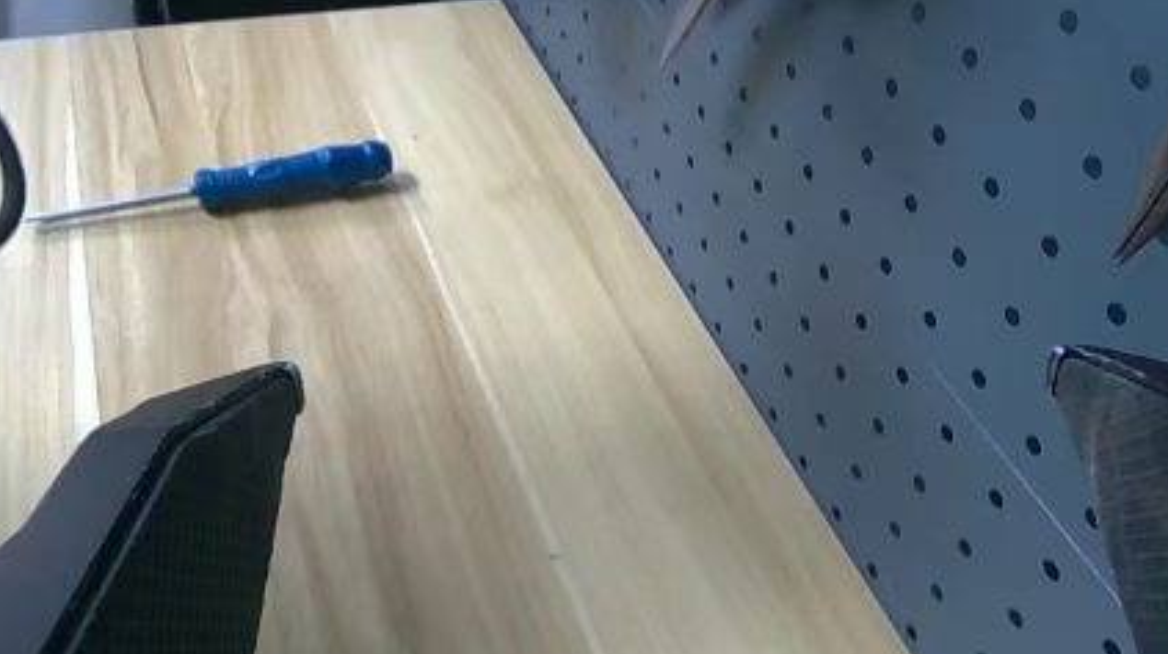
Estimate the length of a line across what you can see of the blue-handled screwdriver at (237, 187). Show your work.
Real size: about 15.0 cm
Endpoints: (38, 224), (391, 160)
Size in the image = sqrt((391 - 38)^2 + (224 - 160)^2) = 359 px
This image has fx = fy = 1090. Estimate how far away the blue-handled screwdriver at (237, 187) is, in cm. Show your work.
Depth = focal length * real size / size in the image = 1090 * 15.0 / 359 = 45.5 cm
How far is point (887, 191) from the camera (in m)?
0.33
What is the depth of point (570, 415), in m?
0.40
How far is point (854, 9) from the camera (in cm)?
32.2
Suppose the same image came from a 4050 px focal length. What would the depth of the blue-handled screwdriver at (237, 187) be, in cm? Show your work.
Depth = focal length * real size / size in the image = 4050 * 15.0 / 359 = 169.2 cm
